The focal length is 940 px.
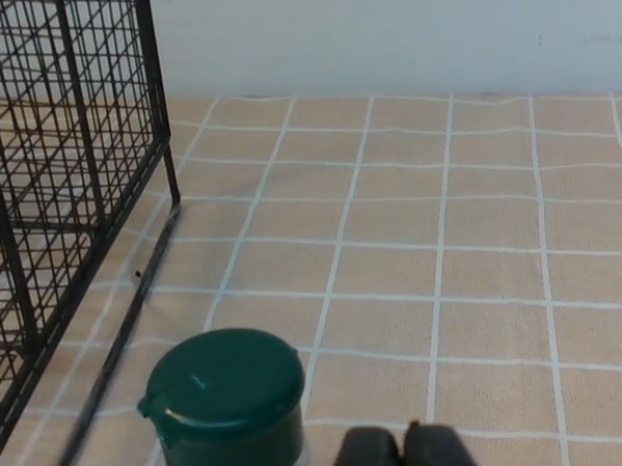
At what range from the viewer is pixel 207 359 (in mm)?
231

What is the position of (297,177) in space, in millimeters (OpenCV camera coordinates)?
(-7, -30, 513)

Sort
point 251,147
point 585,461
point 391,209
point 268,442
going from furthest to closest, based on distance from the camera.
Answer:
point 251,147
point 391,209
point 585,461
point 268,442

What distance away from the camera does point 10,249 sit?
0.308 meters

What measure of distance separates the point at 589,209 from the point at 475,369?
0.142m

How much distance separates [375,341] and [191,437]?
18.6 centimetres

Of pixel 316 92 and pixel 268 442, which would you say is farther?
pixel 316 92

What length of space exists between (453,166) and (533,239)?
81 millimetres

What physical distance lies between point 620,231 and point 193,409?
30.2 centimetres

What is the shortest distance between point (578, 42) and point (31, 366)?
389mm

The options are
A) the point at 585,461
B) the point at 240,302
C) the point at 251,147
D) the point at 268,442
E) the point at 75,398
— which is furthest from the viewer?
the point at 251,147

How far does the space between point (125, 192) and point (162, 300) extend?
5.1 cm

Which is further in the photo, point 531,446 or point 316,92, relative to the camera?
point 316,92

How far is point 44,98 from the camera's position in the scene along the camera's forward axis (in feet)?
1.899

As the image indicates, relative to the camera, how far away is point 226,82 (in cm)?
60.6

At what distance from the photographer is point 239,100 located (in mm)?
597

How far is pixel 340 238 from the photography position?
0.463m

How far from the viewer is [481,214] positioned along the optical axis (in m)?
0.475

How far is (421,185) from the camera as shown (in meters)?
0.501

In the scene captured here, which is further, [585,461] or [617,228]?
[617,228]

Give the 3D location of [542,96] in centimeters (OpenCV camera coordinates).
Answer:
(14.6, -8.7, 58.8)

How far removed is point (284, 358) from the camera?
0.232m

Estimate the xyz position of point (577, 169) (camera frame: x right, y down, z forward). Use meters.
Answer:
(0.147, -0.035, 0.510)
